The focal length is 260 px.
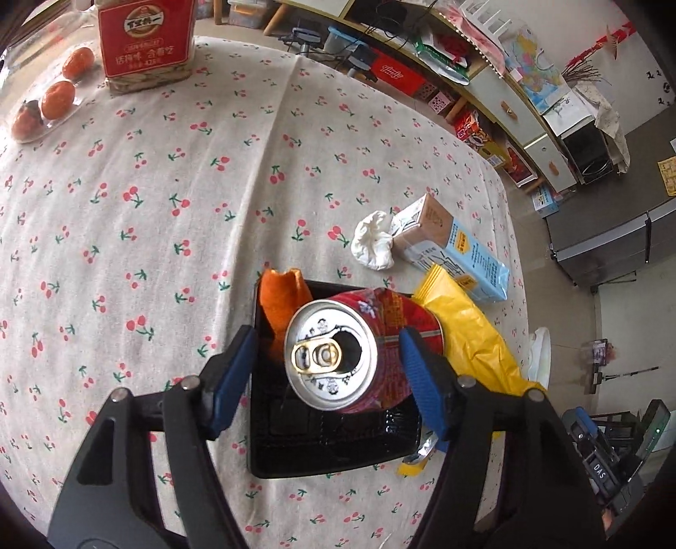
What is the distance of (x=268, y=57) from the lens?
21.3 cm

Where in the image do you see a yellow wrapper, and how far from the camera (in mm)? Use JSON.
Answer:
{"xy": [468, 334], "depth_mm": 140}

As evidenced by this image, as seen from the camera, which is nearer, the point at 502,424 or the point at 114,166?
the point at 502,424

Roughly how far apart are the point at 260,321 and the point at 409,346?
6.9cm

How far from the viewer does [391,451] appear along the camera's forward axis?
135 mm

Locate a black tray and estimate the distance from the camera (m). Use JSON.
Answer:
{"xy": [338, 457], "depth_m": 0.128}

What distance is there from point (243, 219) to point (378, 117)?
0.20 metres

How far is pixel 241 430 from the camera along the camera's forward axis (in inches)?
4.97

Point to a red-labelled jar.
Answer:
[145,43]

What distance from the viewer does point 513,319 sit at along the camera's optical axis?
0.885 ft

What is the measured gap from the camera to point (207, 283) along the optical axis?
14.2cm

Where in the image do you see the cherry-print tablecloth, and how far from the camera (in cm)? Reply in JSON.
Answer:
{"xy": [169, 211], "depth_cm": 14.3}

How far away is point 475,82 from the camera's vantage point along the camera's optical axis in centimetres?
71.2

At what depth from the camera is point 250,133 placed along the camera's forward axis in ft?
0.59

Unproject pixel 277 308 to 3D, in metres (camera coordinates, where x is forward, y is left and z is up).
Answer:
(0.106, 0.020, -0.018)

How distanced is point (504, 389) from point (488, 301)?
101mm

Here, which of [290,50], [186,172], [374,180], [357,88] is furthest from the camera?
[290,50]

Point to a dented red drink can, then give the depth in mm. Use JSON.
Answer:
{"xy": [338, 349], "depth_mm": 91}

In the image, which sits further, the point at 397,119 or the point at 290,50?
the point at 290,50

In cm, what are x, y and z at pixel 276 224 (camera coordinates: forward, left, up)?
(17.4, 3.4, 2.7)

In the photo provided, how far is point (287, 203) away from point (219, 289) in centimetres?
7.9

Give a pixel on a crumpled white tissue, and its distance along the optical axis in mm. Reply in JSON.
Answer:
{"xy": [371, 245], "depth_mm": 187}

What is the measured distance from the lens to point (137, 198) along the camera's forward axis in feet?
0.44
